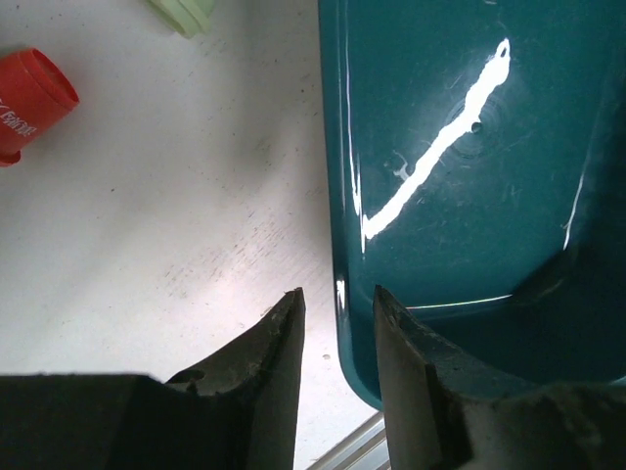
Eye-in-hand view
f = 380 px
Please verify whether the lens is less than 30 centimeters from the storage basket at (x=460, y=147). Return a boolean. True
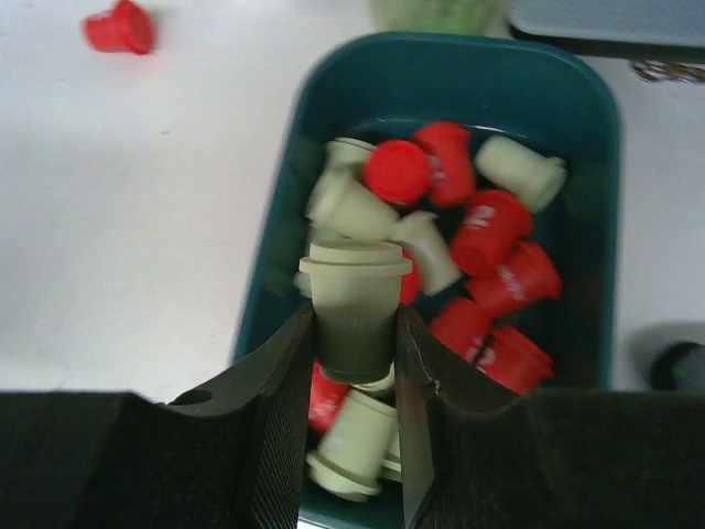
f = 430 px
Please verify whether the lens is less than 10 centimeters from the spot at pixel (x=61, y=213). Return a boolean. False
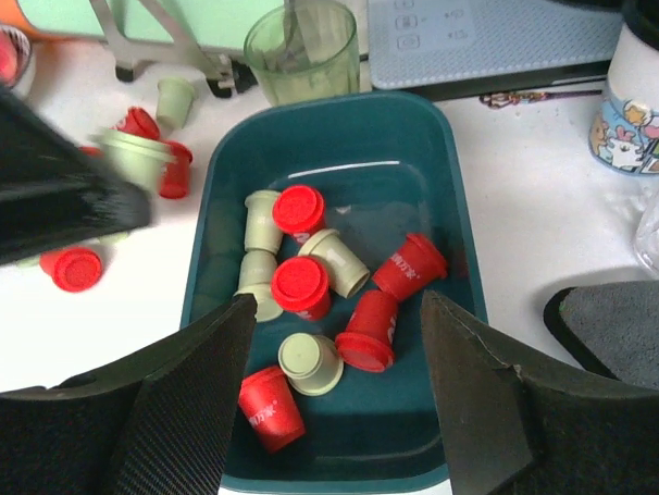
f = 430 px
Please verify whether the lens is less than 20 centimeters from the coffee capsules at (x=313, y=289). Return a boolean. False
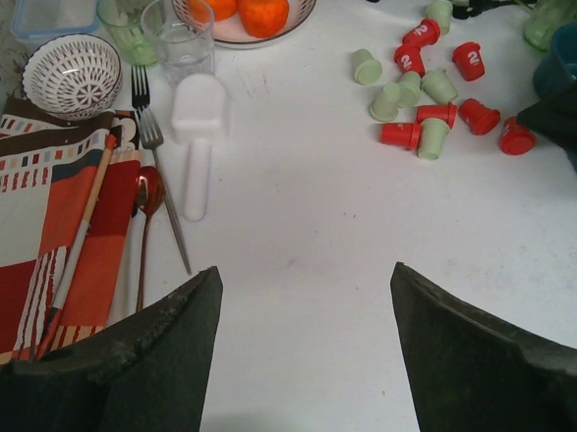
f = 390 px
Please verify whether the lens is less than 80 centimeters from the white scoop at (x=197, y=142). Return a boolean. True
